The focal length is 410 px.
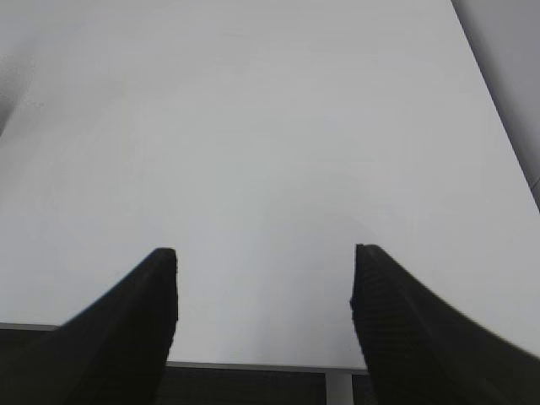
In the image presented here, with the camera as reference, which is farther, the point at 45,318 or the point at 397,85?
the point at 397,85

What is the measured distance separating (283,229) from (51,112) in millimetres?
309

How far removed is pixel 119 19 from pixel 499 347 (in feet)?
2.122

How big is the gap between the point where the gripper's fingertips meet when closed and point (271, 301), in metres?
0.254

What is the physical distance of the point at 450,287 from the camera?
14.75 inches

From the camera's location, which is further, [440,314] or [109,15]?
[109,15]

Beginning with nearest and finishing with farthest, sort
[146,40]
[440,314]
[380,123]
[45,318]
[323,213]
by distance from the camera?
[440,314] → [45,318] → [323,213] → [380,123] → [146,40]

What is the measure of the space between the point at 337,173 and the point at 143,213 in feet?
0.674

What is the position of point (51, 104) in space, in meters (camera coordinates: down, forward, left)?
(-0.098, 0.495, 0.261)

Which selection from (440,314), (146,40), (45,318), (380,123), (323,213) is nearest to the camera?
(440,314)

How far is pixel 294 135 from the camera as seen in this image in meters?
0.474

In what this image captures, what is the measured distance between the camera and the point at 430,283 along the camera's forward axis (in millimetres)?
376

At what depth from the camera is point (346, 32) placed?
1.918 ft

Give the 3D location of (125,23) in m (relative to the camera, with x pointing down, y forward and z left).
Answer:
(-0.235, 0.596, 0.210)

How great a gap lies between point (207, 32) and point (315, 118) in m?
0.217

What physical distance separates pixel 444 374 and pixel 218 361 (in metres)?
0.300

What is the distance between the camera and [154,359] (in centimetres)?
9.6

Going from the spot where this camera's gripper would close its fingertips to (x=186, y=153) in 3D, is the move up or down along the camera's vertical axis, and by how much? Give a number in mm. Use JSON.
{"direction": "up", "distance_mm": 63}

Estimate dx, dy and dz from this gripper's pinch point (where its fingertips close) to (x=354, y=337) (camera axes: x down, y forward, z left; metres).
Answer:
(0.100, 0.226, -0.070)

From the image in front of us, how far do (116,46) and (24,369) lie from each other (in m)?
0.572

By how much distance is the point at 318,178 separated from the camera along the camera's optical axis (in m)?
0.440

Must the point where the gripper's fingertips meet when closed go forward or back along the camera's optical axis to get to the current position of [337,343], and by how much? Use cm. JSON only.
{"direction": "forward", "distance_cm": 22.3}

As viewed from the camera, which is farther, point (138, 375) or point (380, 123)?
point (380, 123)

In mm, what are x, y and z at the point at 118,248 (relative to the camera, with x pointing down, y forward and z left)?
(57, 389, 143)

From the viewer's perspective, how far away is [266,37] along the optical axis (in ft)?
1.886

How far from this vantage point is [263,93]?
512mm

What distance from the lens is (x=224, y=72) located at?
535 mm
